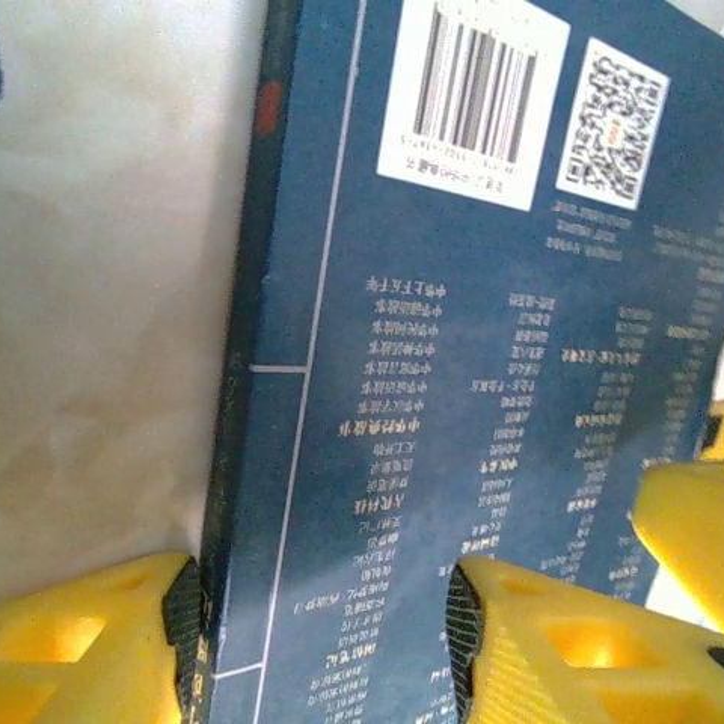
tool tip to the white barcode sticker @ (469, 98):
0.078 m.
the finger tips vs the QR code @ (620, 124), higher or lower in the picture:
Lower.
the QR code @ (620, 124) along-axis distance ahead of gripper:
0.048 m.
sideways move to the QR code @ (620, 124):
Right 0.054 m.
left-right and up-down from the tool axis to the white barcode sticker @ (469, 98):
Right 0.021 m, up 0.069 m.
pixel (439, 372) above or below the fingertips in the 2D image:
Above.
